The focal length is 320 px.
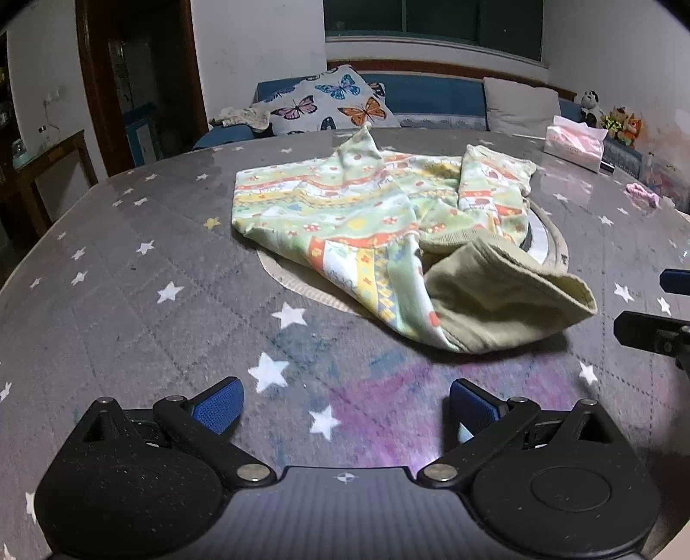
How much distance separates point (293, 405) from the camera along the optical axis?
0.157 meters

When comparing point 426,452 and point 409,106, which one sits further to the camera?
point 409,106

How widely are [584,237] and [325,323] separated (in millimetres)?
284

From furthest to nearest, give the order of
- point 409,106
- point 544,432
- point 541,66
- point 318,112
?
point 541,66, point 409,106, point 318,112, point 544,432

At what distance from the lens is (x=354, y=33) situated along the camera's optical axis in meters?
1.784

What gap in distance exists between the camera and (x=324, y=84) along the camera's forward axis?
135.1 centimetres

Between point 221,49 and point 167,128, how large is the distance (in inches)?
79.87

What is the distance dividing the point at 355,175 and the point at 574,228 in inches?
9.88

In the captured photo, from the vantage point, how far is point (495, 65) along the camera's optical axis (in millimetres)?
1857

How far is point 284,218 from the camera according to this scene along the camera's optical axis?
250 mm

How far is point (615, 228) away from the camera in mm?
283

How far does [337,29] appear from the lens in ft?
5.785

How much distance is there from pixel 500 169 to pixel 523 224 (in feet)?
0.427

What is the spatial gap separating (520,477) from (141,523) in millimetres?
73

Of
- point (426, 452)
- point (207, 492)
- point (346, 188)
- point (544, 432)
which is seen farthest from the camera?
point (346, 188)

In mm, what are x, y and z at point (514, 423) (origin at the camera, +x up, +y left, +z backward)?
(-35, -48, -79)

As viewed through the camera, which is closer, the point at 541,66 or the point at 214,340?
the point at 214,340

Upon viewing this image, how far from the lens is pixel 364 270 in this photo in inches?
8.48

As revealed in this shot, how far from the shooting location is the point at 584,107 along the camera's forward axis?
61.11 inches

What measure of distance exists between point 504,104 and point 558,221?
178.8cm

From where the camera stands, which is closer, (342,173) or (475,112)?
(342,173)

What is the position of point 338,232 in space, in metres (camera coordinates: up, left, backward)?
(0.053, 0.006, -0.239)

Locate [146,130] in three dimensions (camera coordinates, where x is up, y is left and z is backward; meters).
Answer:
(1.727, 2.009, -2.406)
